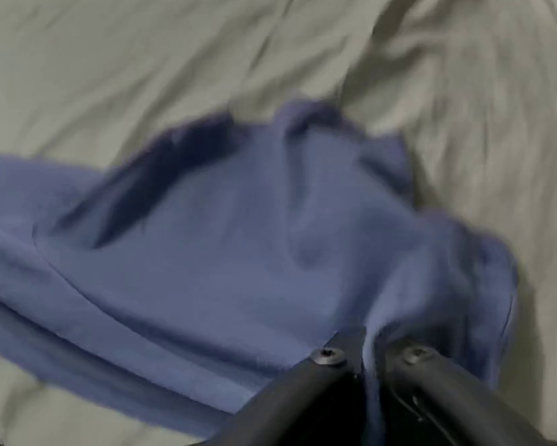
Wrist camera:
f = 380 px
Quick one: depth of the surface at x=454, y=172? A rough figure will do. 22 cm
In this picture, how far from the camera is the surface at x=381, y=22? A rough figure will do. 28 cm
Which is closer to the camera if you compare the surface at x=407, y=361 and the surface at x=195, y=386? the surface at x=407, y=361
Is the surface at x=474, y=211 at a shallower depth than the surface at x=235, y=106? (Y/N) Y
What's the distance to the surface at x=102, y=113 from the camera position? A rough figure will do. 27 cm
